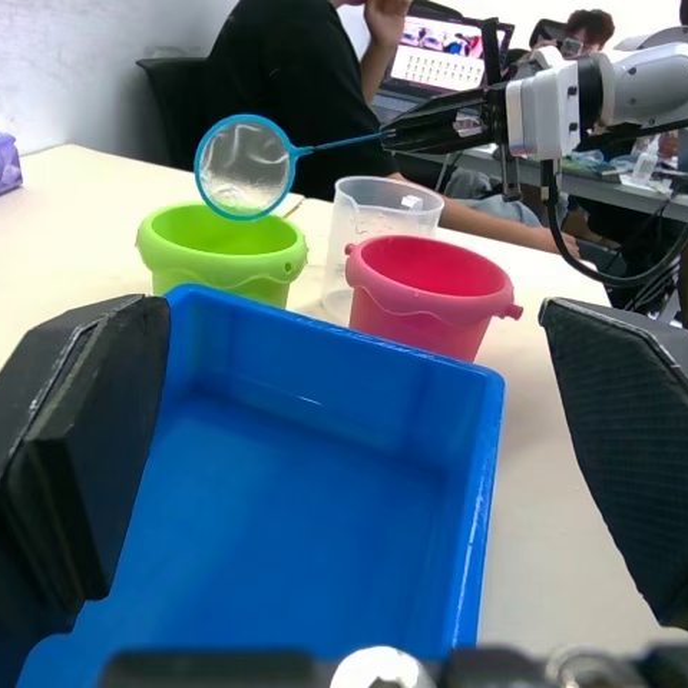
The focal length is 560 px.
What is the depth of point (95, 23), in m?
0.881
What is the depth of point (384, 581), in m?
0.260
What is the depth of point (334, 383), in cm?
32.8
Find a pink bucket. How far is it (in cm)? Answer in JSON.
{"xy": [430, 294], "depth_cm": 33.5}
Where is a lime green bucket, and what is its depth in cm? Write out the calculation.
Location: (238, 257)
Endpoints: (137, 245), (304, 263)
Size in pixels = sqrt((304 - 137)^2 + (263 - 245)^2) = 168 px
Physical size ≈ 11.8 cm
Distance = focal length * physical size / size in pixels = 560 * 11.8 / 168 = 39.3 cm
